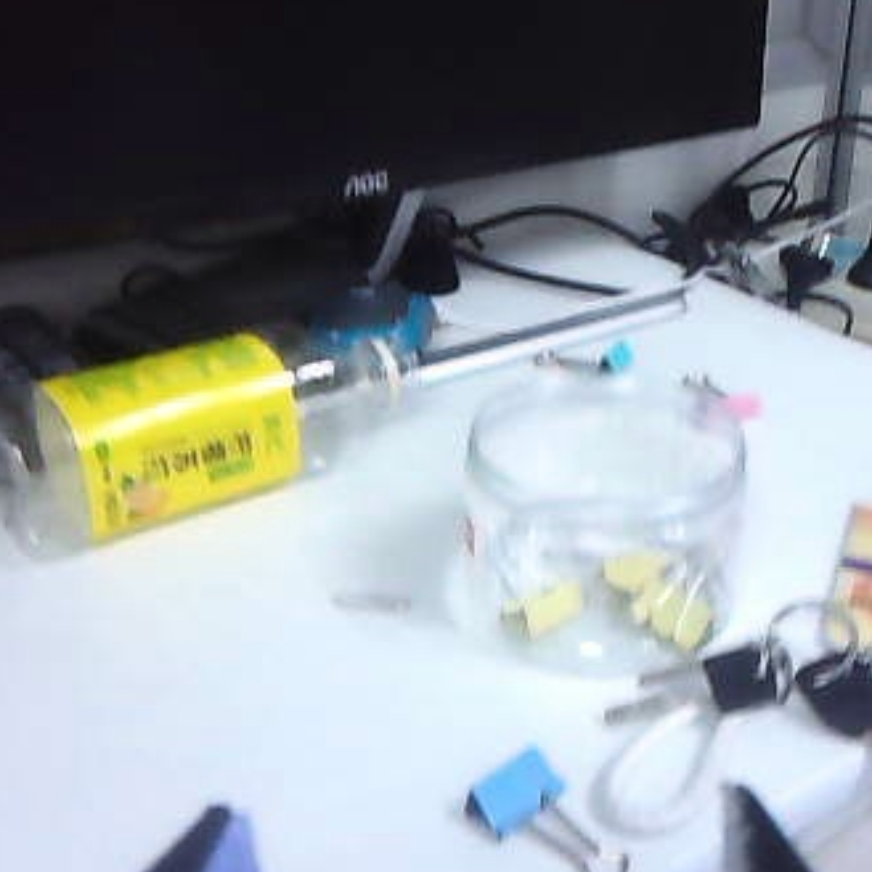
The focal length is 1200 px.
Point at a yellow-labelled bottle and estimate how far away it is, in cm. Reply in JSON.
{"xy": [107, 451], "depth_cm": 44.3}
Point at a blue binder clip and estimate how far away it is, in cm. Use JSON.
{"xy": [512, 801], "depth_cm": 34.4}
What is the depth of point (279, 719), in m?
0.381
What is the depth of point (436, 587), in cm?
44.7
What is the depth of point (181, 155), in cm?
53.7
